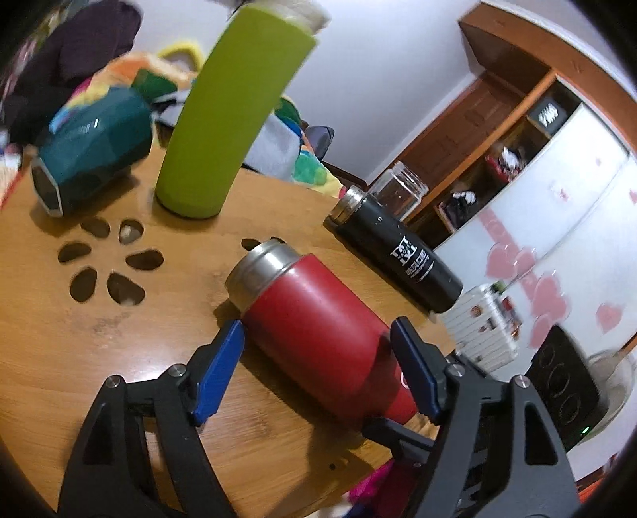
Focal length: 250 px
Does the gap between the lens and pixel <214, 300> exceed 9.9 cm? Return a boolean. True
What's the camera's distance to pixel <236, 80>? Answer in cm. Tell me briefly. Roughly 11 cm from the viewpoint.
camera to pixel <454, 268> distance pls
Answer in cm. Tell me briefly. Somewhere near 132 cm.
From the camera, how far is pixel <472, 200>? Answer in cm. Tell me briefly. Close to 143 cm.
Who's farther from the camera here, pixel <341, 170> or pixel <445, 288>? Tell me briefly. Pixel <341, 170> is deeper.
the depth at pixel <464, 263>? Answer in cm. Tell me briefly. Pixel <464, 263> sits about 128 cm away.
